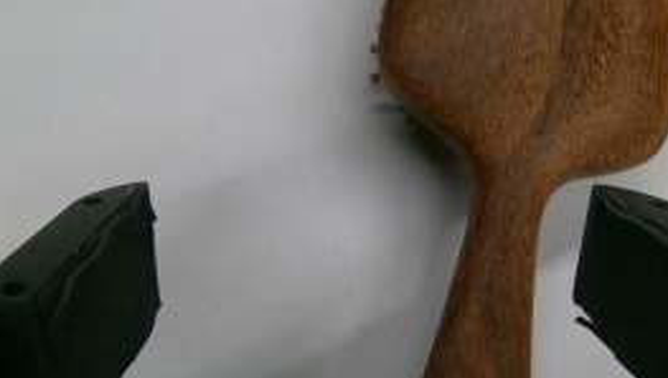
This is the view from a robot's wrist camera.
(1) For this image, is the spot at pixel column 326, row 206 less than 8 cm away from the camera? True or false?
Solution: false
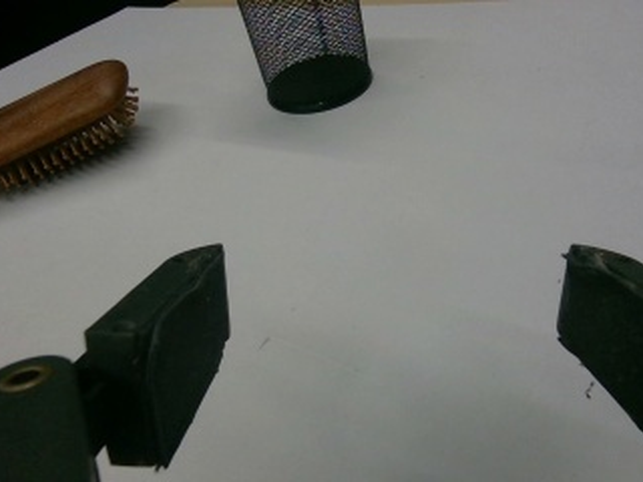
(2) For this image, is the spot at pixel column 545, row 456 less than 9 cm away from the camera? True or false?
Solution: false
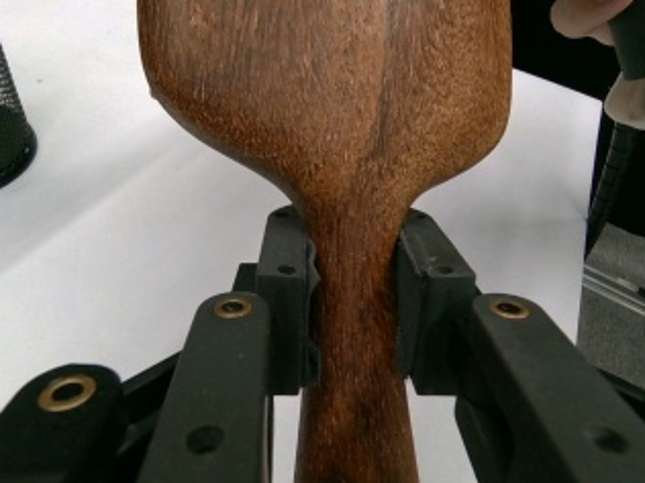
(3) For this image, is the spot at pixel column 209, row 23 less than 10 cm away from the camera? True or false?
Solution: true
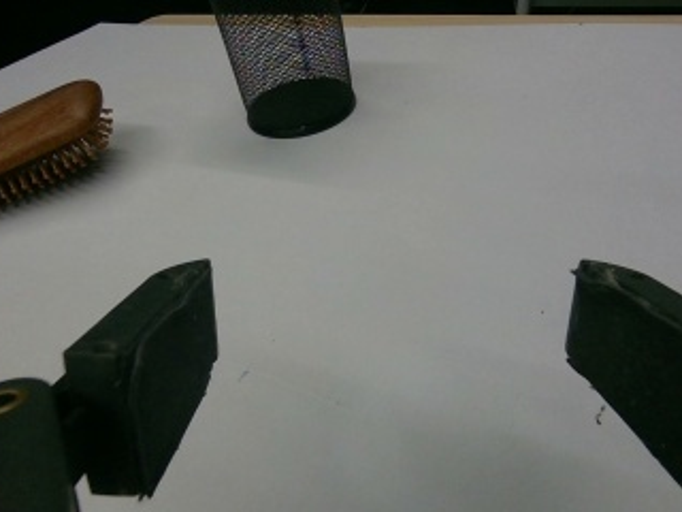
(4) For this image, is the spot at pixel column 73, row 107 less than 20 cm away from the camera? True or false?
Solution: false
